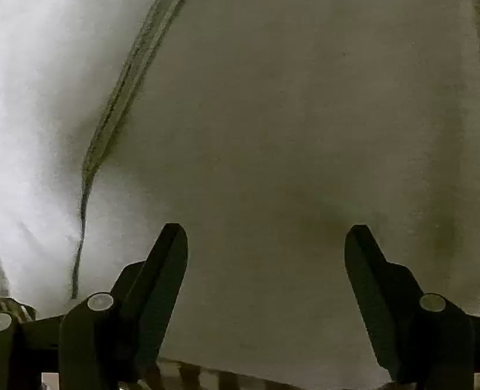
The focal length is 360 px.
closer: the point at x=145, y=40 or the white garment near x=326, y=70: the white garment near x=326, y=70
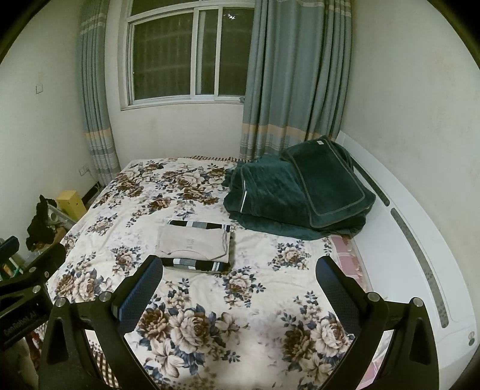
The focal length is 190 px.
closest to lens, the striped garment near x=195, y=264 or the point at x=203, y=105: the striped garment near x=195, y=264
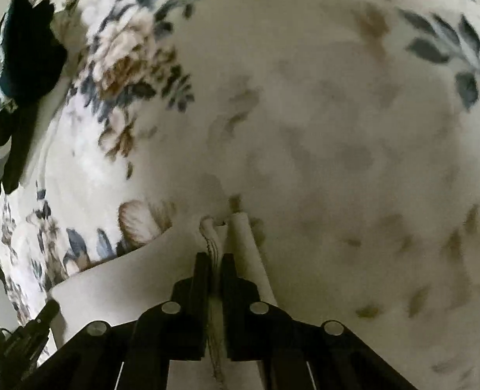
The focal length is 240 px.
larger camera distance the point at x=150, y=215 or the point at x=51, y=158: the point at x=51, y=158
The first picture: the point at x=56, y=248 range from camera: 20.4 cm
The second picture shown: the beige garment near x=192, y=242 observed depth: 72.9 cm
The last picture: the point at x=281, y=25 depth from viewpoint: 11.7 cm
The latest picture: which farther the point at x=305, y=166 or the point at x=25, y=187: the point at x=25, y=187
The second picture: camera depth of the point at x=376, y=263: 72.0 cm
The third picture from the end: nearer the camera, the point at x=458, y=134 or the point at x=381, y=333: the point at x=381, y=333
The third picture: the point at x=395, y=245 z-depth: 9.7 cm
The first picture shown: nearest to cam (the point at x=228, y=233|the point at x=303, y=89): the point at x=303, y=89
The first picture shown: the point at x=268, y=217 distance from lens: 14.2 cm
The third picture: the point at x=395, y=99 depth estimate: 9.4 cm
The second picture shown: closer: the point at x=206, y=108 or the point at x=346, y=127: the point at x=346, y=127
